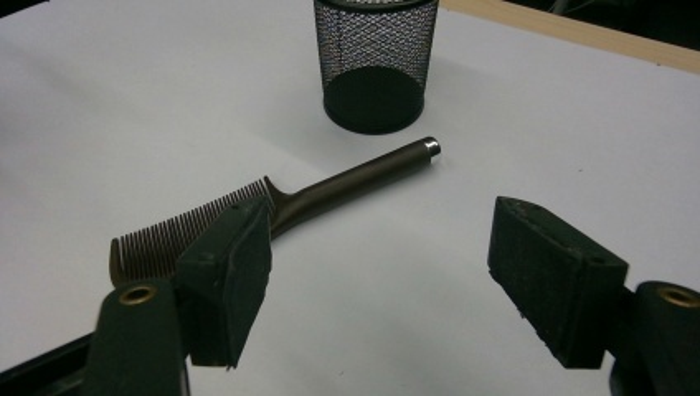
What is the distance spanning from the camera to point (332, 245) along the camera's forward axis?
0.219 meters

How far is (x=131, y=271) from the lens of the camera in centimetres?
20.9

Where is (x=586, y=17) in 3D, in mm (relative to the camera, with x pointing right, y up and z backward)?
(1061, 805, -1589)

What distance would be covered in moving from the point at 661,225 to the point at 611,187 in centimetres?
3.5

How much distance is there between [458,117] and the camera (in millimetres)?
284

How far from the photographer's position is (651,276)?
0.200 metres

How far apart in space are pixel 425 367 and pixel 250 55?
1.018 ft

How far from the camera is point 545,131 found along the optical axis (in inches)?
10.68

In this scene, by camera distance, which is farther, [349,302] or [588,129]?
[588,129]

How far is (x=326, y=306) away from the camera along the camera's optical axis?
7.71 inches

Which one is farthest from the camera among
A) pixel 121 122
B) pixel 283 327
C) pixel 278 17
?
pixel 278 17

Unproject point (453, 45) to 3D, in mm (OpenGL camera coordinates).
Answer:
(101, 147, -346)

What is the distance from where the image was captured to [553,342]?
74mm

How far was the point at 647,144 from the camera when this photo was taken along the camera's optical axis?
260 mm

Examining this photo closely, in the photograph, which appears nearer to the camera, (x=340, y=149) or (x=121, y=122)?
(x=340, y=149)

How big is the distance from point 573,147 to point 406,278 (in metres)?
0.165

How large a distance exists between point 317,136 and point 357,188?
70 mm

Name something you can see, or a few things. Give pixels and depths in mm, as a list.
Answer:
- comb (331,193): 224 mm
- cup (375,63): 228 mm
